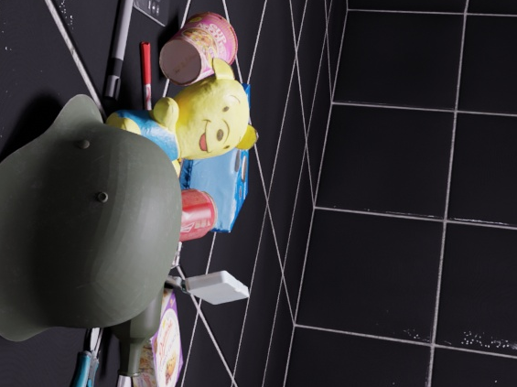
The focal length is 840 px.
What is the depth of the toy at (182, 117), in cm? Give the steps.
Edge pixels: (108, 125), (227, 62)
Actual size ≈ 17.2 cm
Size in the image = √((227 - 108)² + (125 - 62)²) = 135 px
Distance from the camera = focal length · actual size / size in the image = 840 · 17.2 / 135 = 107.0 cm
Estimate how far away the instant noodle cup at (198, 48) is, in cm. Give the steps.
Edge pixels: (159, 66), (233, 29)
Actual size ≈ 12.5 cm
Size in the image = √((233 - 159)² + (66 - 29)²) = 83 px
Distance from the camera = focal length · actual size / size in the image = 840 · 12.5 / 83 = 126.5 cm
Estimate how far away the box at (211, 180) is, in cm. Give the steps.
Edge pixels: (227, 151), (227, 232)
Actual size ≈ 13.6 cm
Size in the image = 232 - 151 = 81 px
Distance from the camera = focal length · actual size / size in the image = 840 · 13.6 / 81 = 141.0 cm
